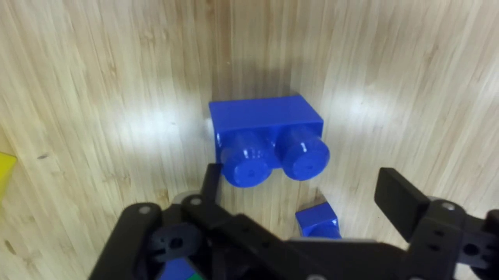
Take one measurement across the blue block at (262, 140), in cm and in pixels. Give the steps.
Physical size ~ 6.0 cm
Edges: (215, 146), (321, 133)
Size in pixels = sqrt((321 - 215)**2 + (146 - 133)**2) = 107 px
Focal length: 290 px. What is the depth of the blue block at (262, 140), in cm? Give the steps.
Distance from the camera = focal length * physical size / size in pixels = 290 * 6.0 / 107 = 16.3 cm
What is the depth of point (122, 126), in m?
0.184
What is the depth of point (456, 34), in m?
0.190
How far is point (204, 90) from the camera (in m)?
0.180
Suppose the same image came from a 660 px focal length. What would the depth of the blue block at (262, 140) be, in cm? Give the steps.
Distance from the camera = focal length * physical size / size in pixels = 660 * 6.0 / 107 = 37.0 cm
